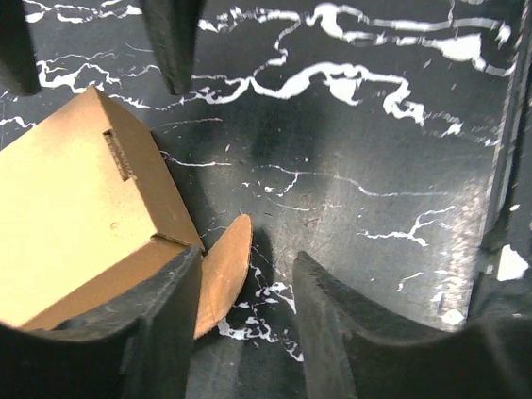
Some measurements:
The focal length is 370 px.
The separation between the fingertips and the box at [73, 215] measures 83 mm.
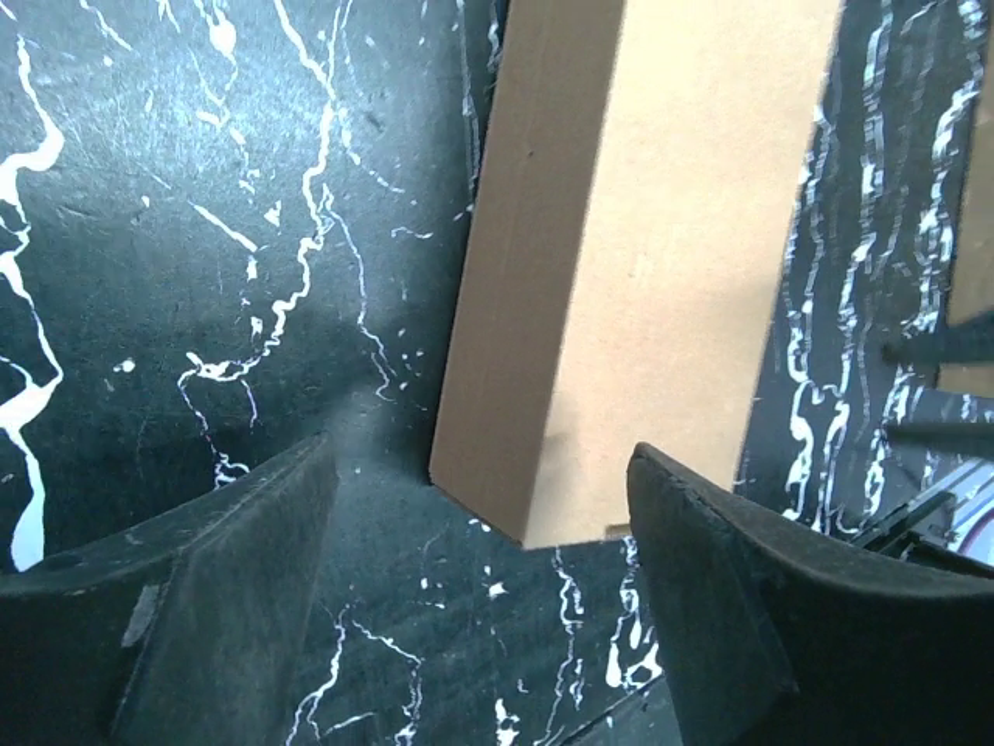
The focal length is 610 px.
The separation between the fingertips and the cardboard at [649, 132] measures 93 mm.
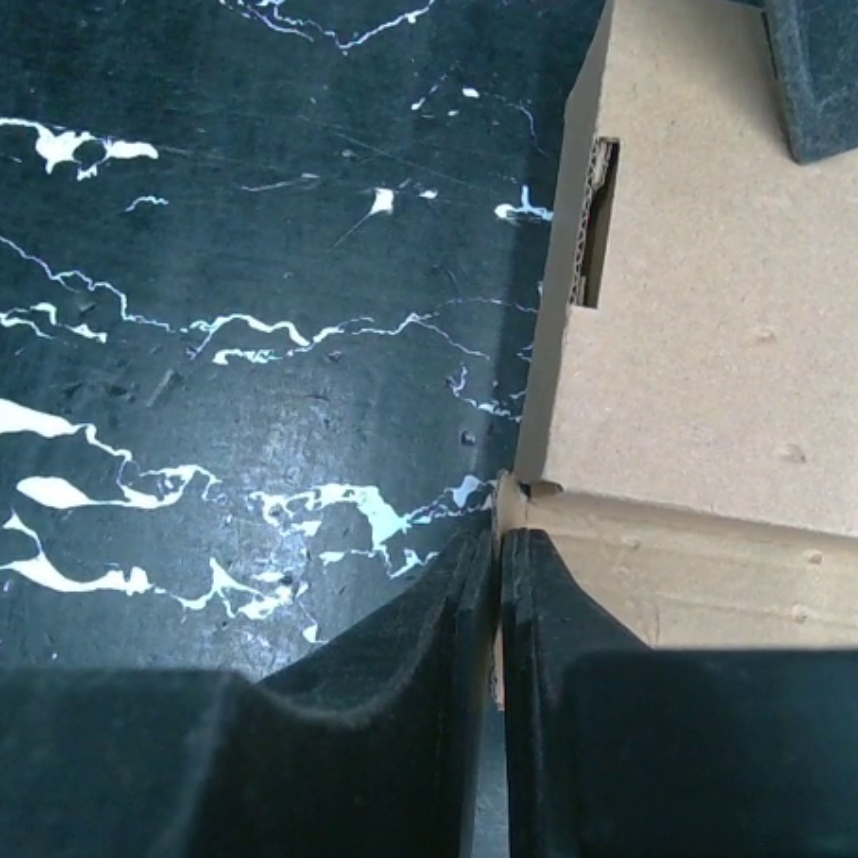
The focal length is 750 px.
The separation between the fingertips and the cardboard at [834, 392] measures 70 mm.
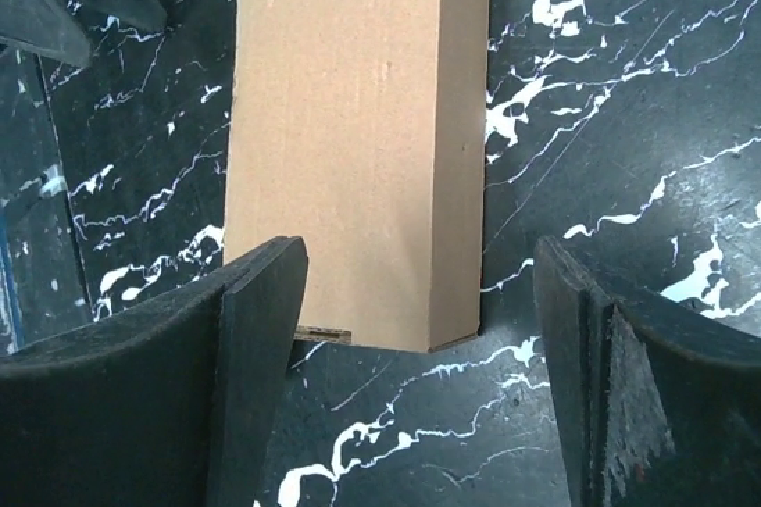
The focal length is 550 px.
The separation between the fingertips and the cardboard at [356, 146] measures 70 mm.
